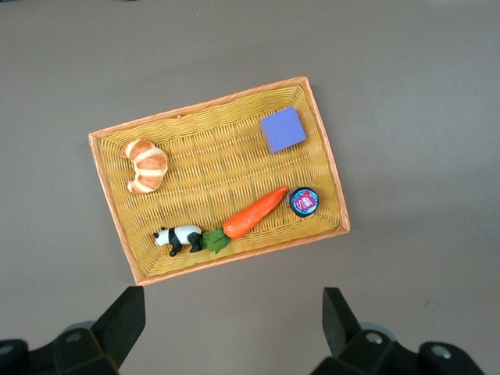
the croissant lateral side relative to the gripper ... left
end effector to the purple cube axial ... 367 mm
the purple cube left-right relation to gripper ... right
the basket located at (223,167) left/right from fingers ... left by 47 mm
the small round container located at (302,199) target offset from fingertips ... right by 93 mm, up by 18 mm, forward by 340 mm
the carrot camera range ... 552 mm
depth of the basket ... 583 mm
